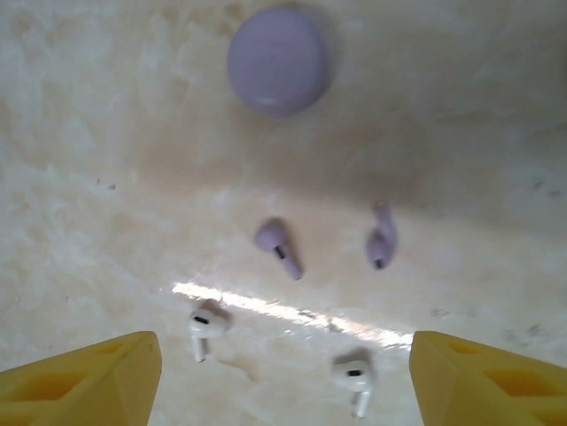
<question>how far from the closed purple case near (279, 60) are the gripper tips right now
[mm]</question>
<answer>126</answer>
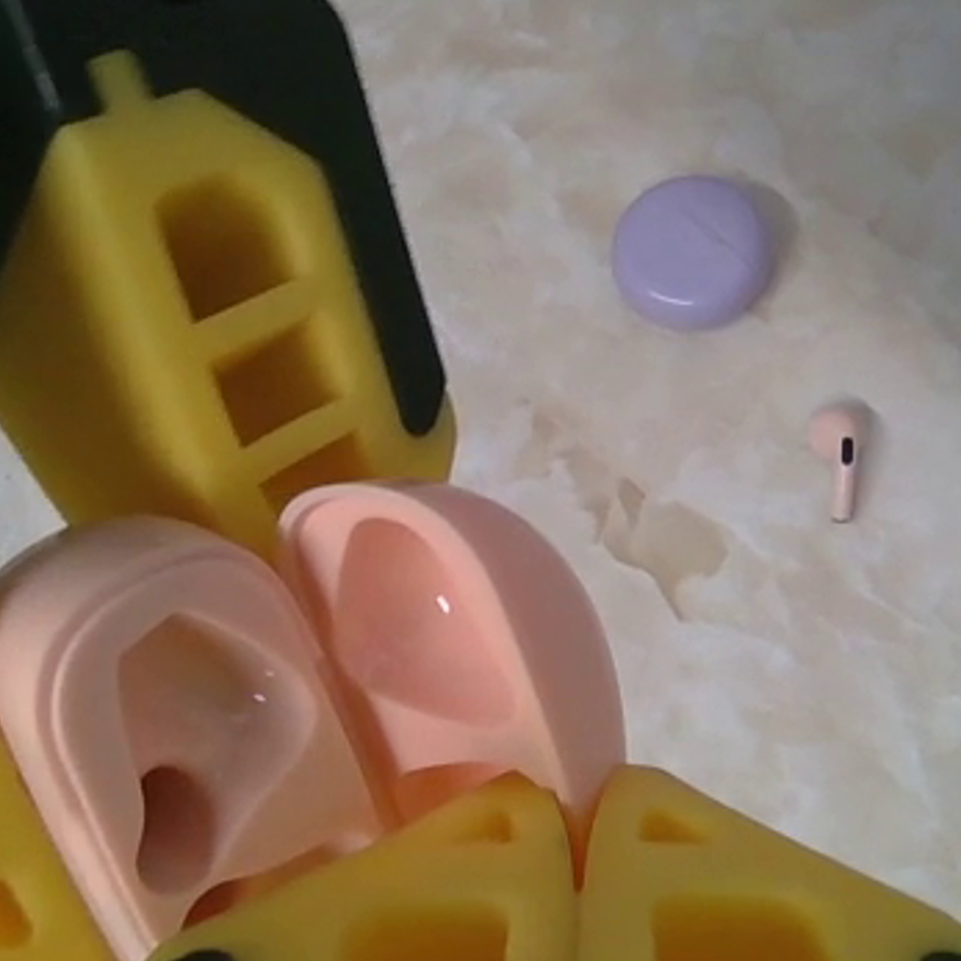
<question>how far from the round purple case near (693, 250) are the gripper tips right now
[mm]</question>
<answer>253</answer>
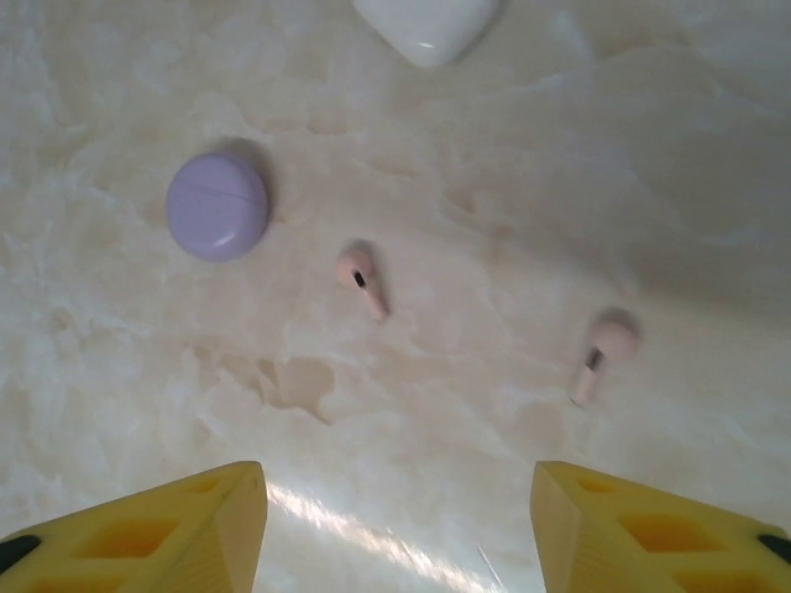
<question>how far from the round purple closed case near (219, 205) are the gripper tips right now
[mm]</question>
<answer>163</answer>
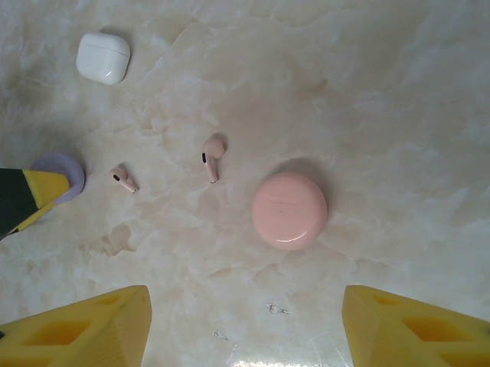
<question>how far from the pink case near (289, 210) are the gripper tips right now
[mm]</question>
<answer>98</answer>
